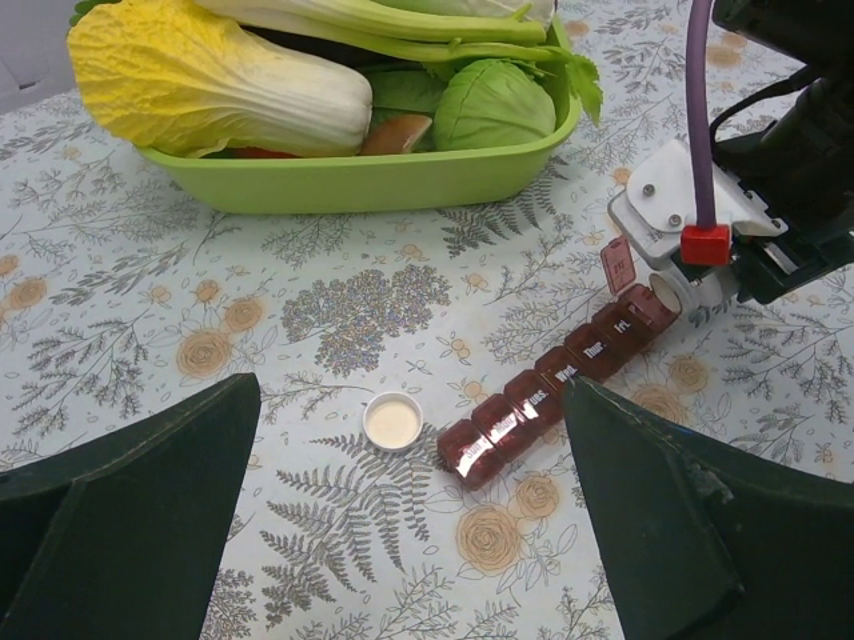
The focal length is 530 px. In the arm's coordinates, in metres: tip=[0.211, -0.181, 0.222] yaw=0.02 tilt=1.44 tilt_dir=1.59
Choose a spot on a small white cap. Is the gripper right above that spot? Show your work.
Small white cap: at (392, 420)
Going straight down, the gripper lands at: (405, 531)
Error right in the image ≈ -0.011 m
Error up in the image ≈ 0.070 m
Image right, in the arm's axes = (cos(yaw), sin(yaw)) = (cos(0.02), sin(0.02)) = (1.000, 0.020)
Image up, in the arm's axes = (-sin(yaw), cos(yaw)) = (-0.020, 1.000)
Move = error right × image right + error up × image up = -0.011 × (1.000, 0.020) + 0.070 × (-0.020, 1.000) = (-0.012, 0.070) m
New position = tip + move = (0.211, -0.181) + (-0.012, 0.070) = (0.199, -0.111) m
Length of the move = √((-0.012)² + 0.070²) = 0.071 m
Lined up (within 0.02 m)? 0.071 ≥ 0.02, so no
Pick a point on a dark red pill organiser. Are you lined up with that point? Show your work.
Dark red pill organiser: at (546, 387)
Going straight down, the gripper lands at: (405, 531)
Error right in the image ≈ 0.091 m
Error up in the image ≈ 0.085 m
Image right, in the arm's axes = (cos(yaw), sin(yaw)) = (cos(0.02), sin(0.02)) = (1.000, 0.020)
Image up, in the arm's axes = (-sin(yaw), cos(yaw)) = (-0.020, 1.000)
Move = error right × image right + error up × image up = 0.091 × (1.000, 0.020) + 0.085 × (-0.020, 1.000) = (0.089, 0.087) m
New position = tip + move = (0.211, -0.181) + (0.089, 0.087) = (0.300, -0.094) m
Length of the move = √(0.089² + 0.087²) = 0.124 m
Lined up (within 0.02 m)? 0.124 ≥ 0.02, so no
